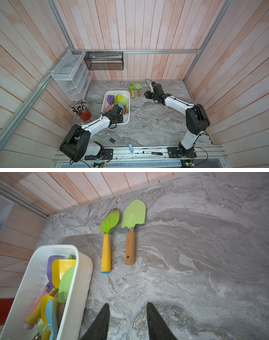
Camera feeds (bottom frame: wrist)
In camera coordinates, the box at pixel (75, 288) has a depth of 21.2 cm.
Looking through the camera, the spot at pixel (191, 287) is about 17.6 cm away.
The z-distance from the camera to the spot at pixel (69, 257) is 30.9 cm.
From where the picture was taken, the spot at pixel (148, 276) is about 21.4 cm away.
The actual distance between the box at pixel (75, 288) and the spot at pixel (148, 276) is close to 16.6 cm.
